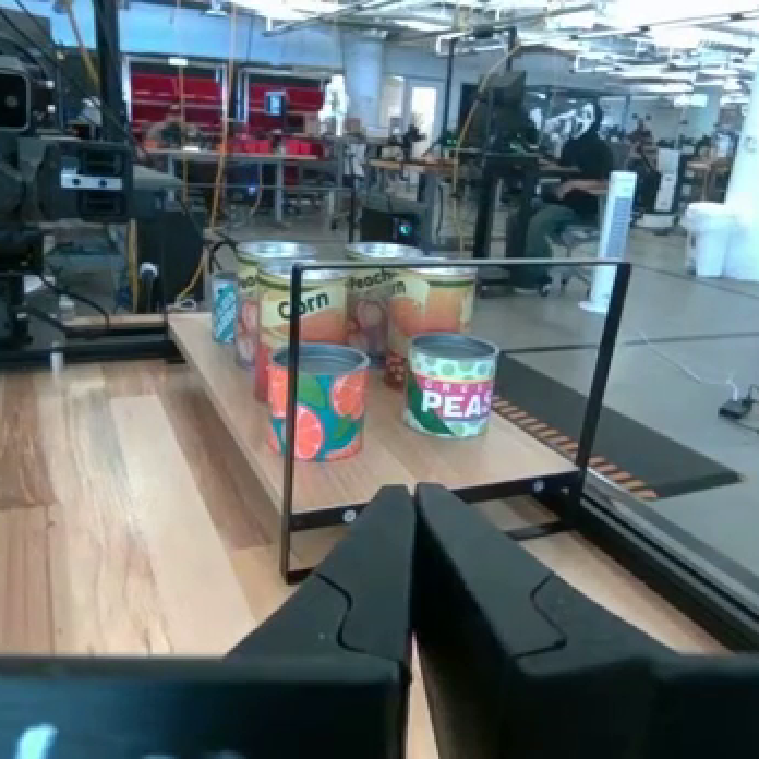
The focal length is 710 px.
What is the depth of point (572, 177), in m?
4.678
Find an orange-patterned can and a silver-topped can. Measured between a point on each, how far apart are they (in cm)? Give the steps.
Orange-patterned can: at (432, 291), depth ≈ 56.9 cm
Silver-topped can: at (452, 363), depth ≈ 49.7 cm
Gap in the image plane ≈ 6.1 cm
Depth gap = 56.9 − 49.7 = 7.2 cm
Straight-line distance = √(gap in the image plane² + depth gap²) = √(6.1² + 7.2²) = 9.4 cm
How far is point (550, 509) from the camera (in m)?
0.503
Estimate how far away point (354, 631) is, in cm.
6.2
